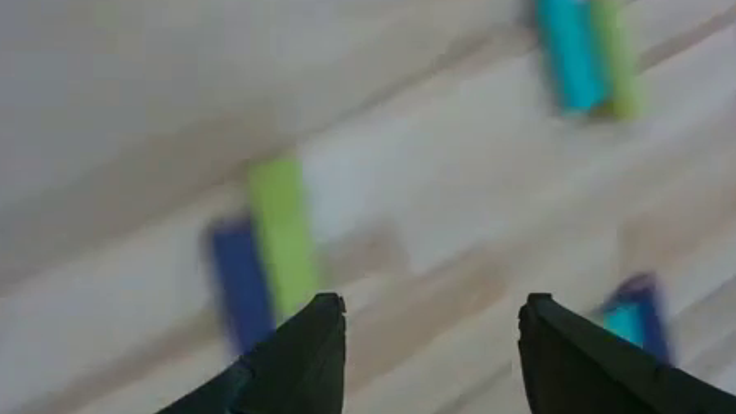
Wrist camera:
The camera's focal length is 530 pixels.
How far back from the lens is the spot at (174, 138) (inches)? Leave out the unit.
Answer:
10.0
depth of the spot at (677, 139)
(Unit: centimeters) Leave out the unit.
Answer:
35.3
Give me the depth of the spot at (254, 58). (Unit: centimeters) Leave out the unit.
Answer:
26.1
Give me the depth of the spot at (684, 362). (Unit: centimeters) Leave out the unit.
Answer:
38.9
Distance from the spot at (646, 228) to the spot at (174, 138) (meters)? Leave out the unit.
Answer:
0.304
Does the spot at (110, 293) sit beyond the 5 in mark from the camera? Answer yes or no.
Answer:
Yes
